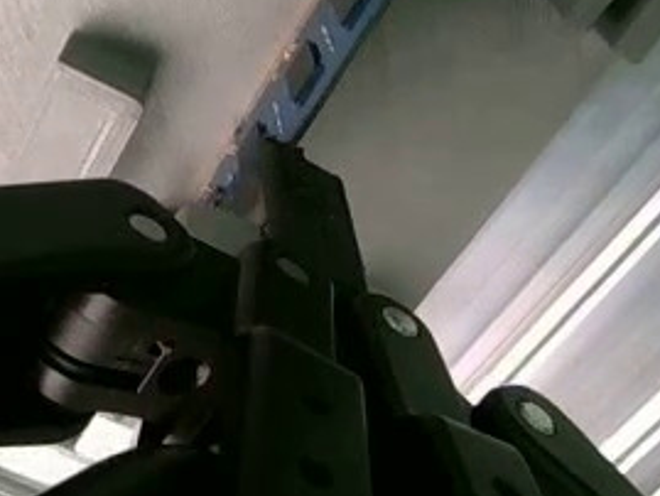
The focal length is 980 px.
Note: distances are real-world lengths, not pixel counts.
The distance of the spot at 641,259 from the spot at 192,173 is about 10 cm.
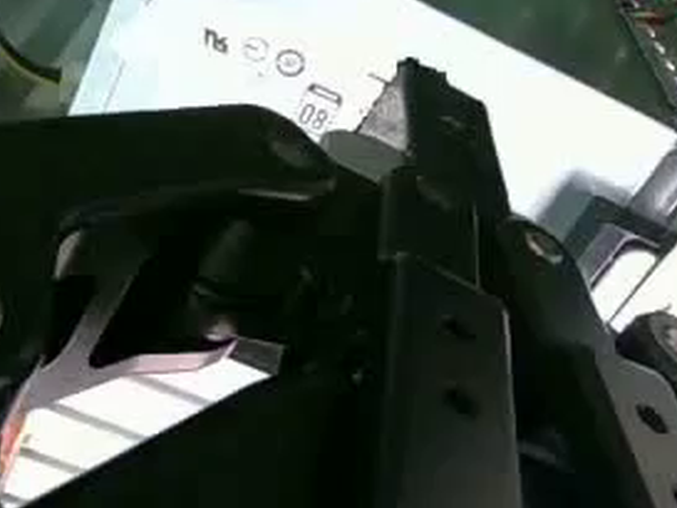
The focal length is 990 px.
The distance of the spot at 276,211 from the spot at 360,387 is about 3 cm.
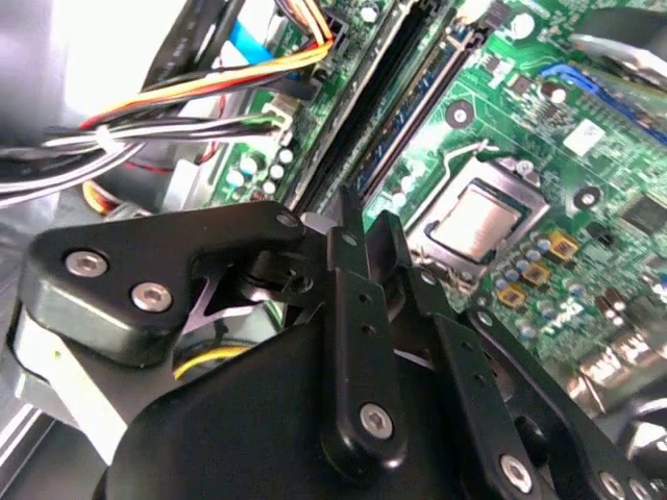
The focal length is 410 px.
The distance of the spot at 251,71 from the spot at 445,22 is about 8 cm.
